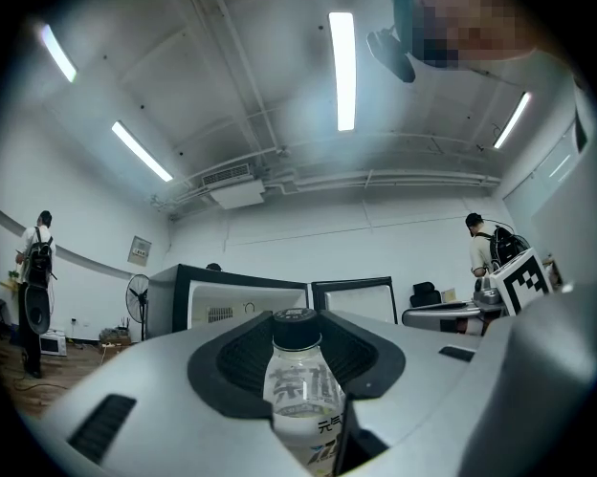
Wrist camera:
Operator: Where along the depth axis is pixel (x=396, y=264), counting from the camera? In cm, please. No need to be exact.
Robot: 198 cm.
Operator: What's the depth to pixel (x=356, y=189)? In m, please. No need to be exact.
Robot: 2.61 m.
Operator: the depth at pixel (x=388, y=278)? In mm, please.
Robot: 602 mm.
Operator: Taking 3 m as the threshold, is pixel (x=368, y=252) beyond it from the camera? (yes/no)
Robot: No.
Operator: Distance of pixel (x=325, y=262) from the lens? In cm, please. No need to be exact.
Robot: 223 cm.
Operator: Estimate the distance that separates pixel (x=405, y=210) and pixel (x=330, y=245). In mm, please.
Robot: 1570 mm.
